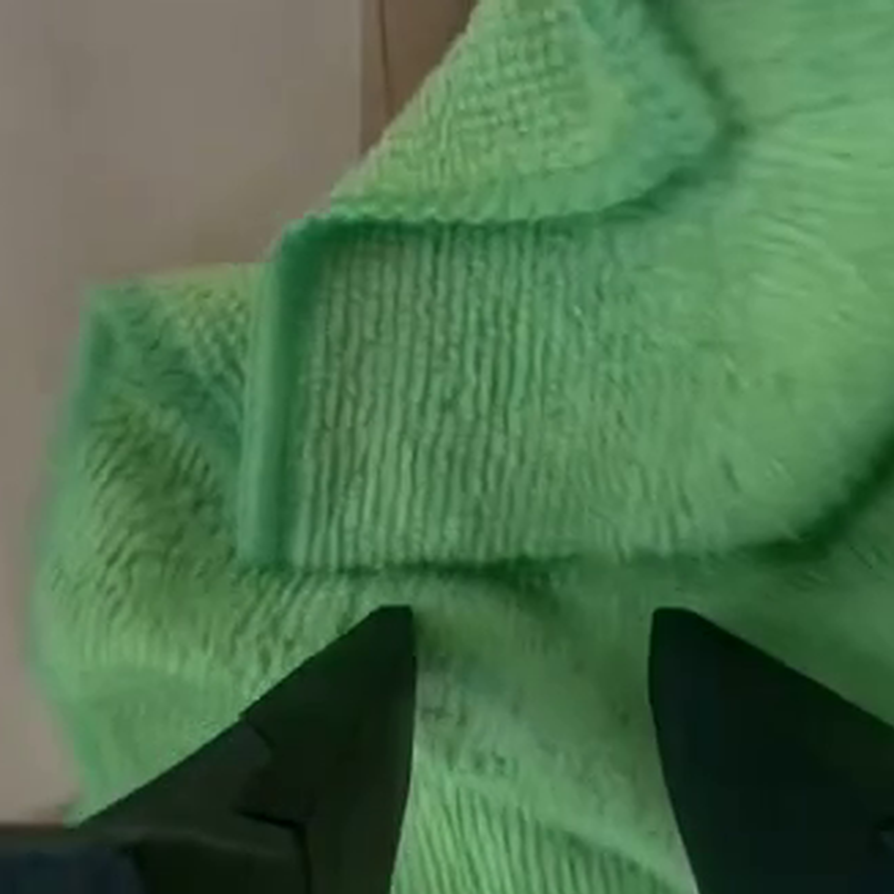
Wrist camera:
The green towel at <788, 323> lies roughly 1.9 in from the fingertips.
